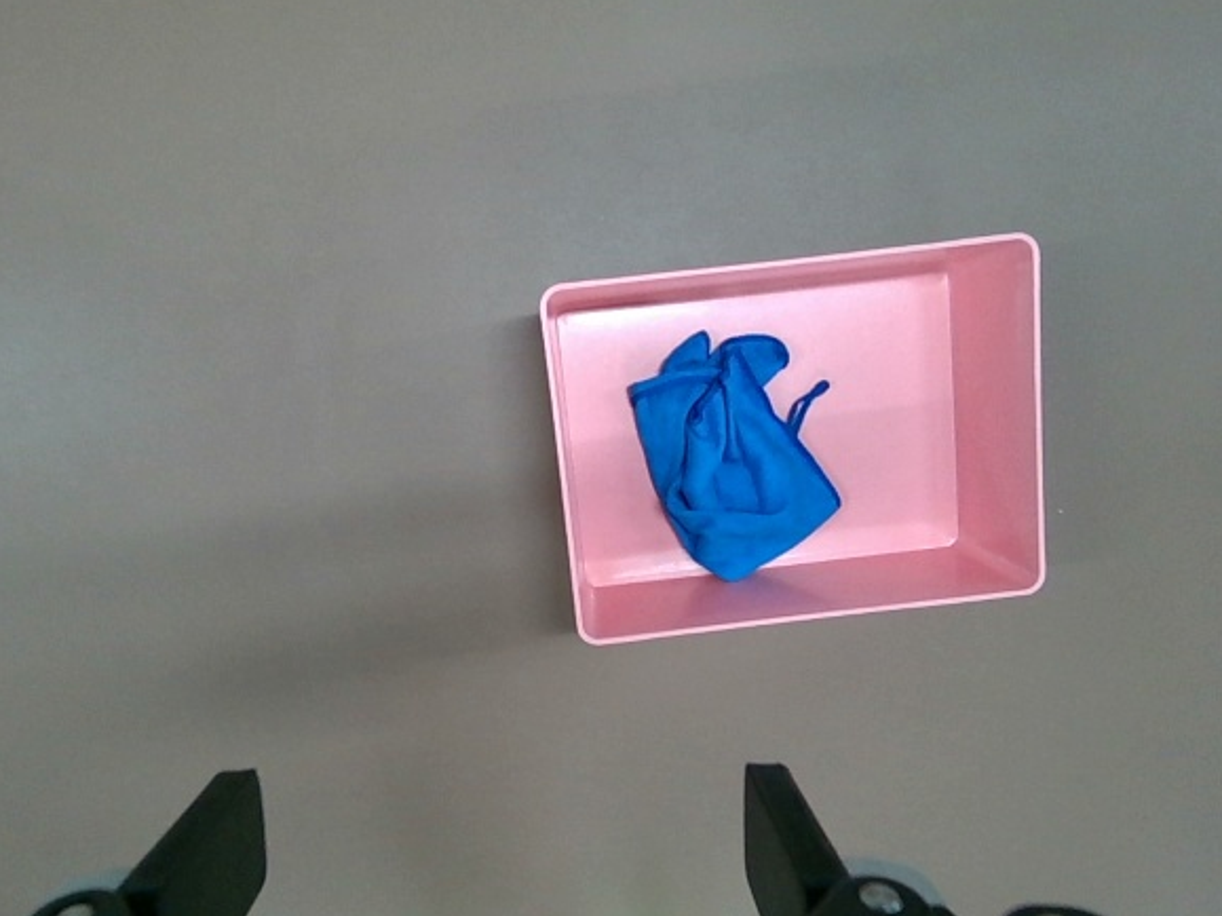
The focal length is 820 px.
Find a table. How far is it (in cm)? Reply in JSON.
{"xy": [503, 788], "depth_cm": 68.1}
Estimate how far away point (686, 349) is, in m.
0.62
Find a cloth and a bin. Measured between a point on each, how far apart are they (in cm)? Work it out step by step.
Cloth: pixel (727, 471), depth ~ 61.5 cm
Bin: pixel (984, 397), depth ~ 59.4 cm
Offset across the image ~ 19.3 cm
Depth offset = 61.5 - 59.4 = 2.1 cm
Total distance = sqrt(offset across the image**2 + depth offset**2) = sqrt(19.3**2 + 2.1**2) = 19.4 cm
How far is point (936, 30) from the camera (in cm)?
58.3
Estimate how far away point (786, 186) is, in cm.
60.1
